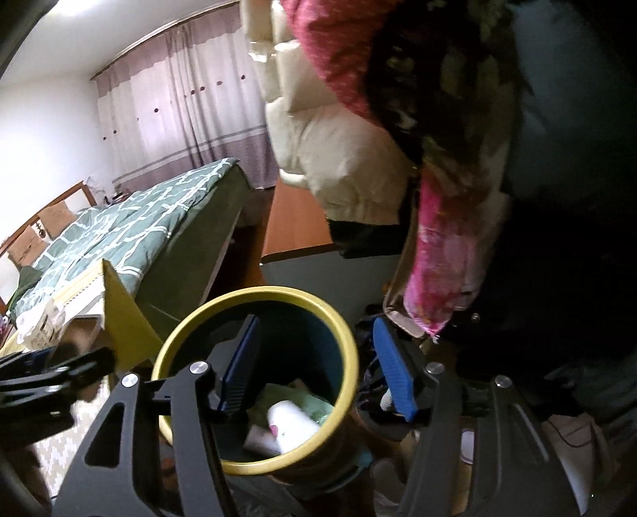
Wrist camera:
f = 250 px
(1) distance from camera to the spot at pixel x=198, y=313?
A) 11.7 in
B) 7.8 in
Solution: A)
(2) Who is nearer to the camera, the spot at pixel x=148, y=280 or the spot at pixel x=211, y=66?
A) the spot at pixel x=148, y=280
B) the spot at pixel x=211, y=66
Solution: A)
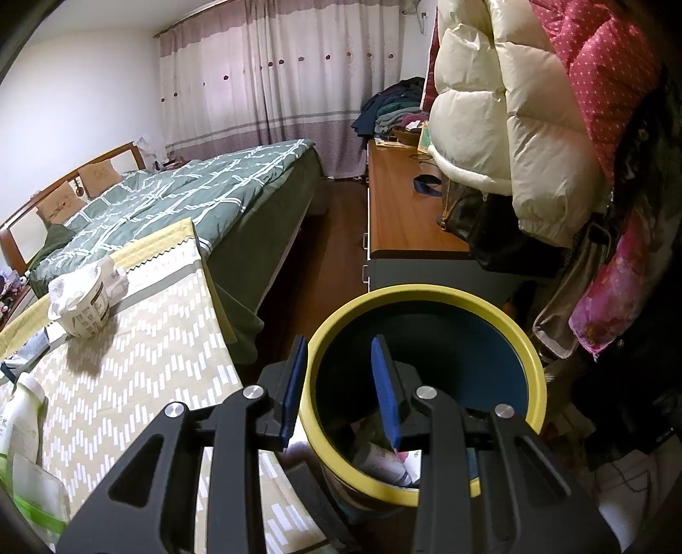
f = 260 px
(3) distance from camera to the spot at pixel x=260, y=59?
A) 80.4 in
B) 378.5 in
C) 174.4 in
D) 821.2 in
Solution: A)
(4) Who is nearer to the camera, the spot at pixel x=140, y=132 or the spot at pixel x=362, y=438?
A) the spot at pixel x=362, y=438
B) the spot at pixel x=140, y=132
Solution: A)
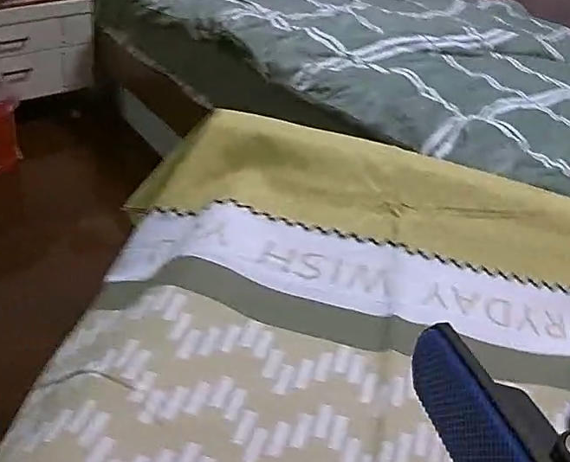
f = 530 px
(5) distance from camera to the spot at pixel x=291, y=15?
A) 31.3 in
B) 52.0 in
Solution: B)
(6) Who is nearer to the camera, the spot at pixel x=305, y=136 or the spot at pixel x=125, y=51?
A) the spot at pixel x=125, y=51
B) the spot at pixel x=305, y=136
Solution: B)
